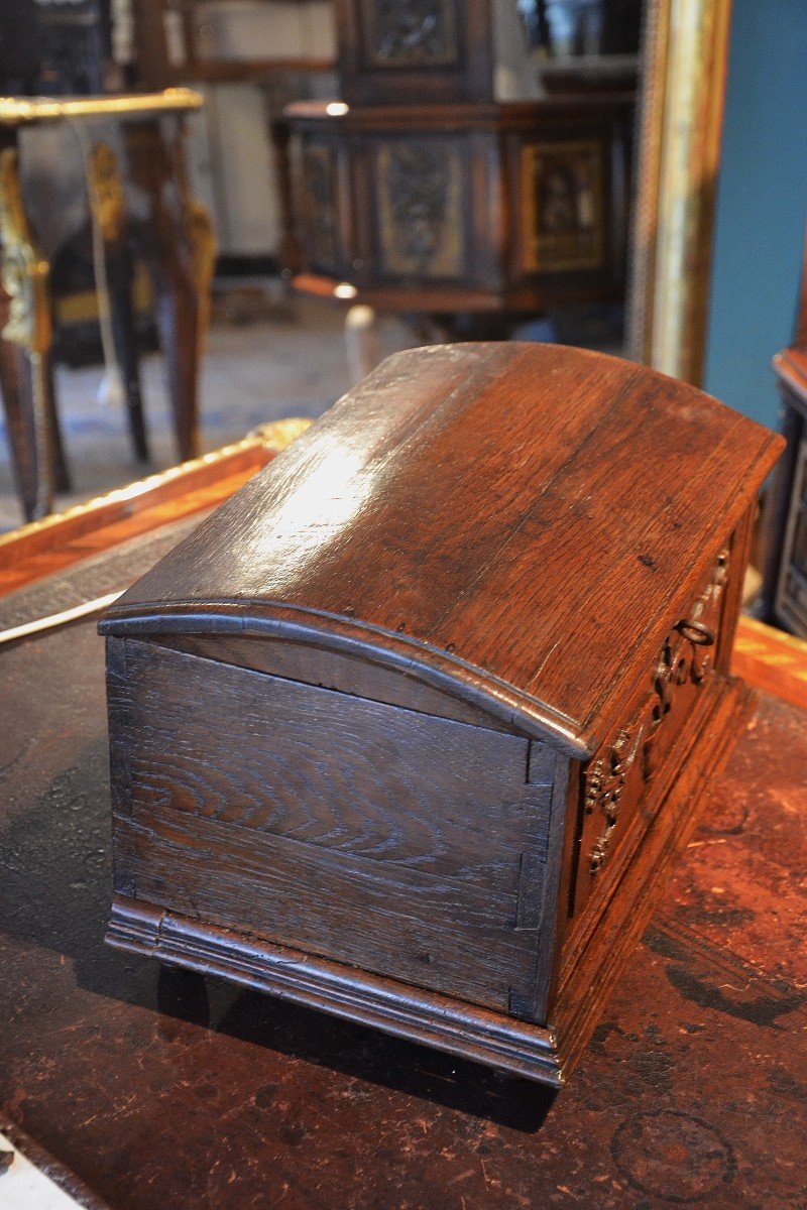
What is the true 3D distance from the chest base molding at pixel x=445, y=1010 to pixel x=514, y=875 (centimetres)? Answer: 11.7 cm
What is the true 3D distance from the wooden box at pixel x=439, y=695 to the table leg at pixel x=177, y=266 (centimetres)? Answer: 199.2 cm
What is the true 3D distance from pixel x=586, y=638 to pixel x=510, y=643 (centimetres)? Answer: 6.5 cm
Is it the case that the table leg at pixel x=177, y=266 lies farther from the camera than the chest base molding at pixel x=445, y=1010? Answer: yes
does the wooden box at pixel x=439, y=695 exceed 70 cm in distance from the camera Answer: yes
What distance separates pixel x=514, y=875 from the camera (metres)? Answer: 1.238 m
